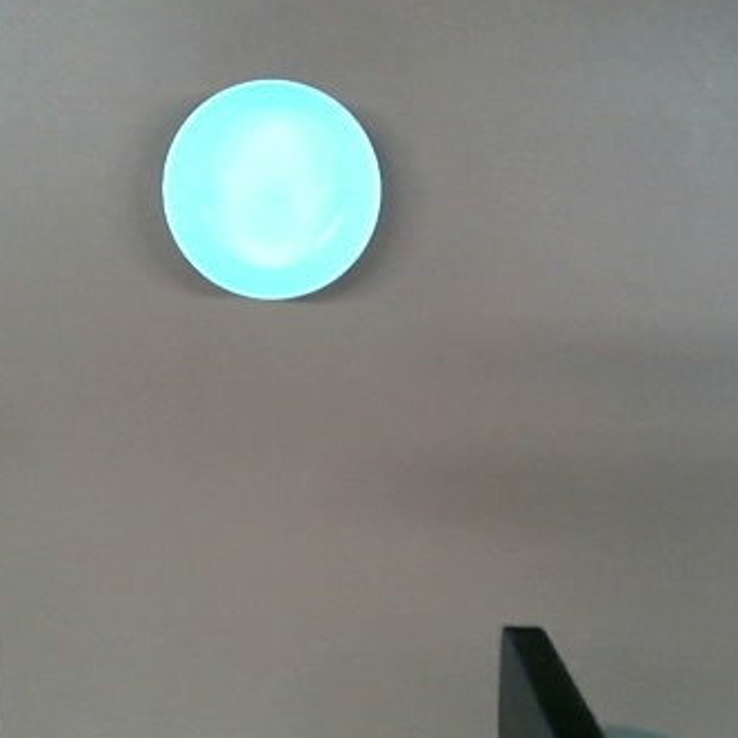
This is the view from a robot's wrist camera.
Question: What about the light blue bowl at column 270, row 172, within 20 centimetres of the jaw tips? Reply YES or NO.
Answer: NO

